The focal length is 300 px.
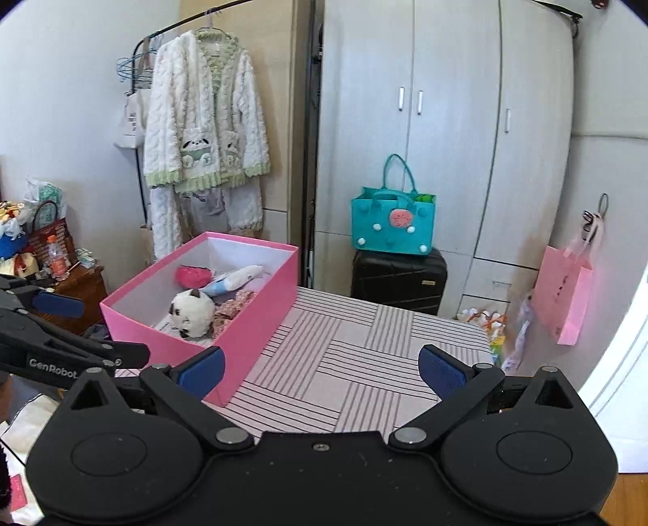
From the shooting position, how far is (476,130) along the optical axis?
932 millimetres

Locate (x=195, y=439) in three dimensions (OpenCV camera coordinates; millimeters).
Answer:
(-26, 32, 53)

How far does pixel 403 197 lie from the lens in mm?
988

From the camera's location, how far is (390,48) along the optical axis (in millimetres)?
867

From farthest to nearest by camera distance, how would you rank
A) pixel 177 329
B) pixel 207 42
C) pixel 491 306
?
pixel 491 306 > pixel 207 42 > pixel 177 329

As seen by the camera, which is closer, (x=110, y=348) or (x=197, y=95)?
(x=110, y=348)

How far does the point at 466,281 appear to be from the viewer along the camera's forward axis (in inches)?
48.59

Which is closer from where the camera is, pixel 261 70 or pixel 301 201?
pixel 261 70

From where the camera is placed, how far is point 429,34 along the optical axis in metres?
0.794

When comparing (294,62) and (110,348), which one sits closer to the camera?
(110,348)

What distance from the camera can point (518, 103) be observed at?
32.30 inches

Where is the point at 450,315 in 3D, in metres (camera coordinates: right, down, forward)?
(0.620, 0.159, 1.338)

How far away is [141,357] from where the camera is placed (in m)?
0.181

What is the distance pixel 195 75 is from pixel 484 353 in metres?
1.189

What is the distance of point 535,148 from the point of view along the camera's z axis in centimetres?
88.1

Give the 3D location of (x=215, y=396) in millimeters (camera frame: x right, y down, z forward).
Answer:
(-131, 143, 342)

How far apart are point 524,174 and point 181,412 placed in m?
1.307

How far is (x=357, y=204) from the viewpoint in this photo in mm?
1021

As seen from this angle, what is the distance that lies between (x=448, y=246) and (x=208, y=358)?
1240 mm

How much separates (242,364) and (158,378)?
32.8 centimetres

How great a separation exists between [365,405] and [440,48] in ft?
3.914

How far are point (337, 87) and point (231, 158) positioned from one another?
1.663 feet

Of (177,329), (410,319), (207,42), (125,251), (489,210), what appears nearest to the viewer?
(177,329)
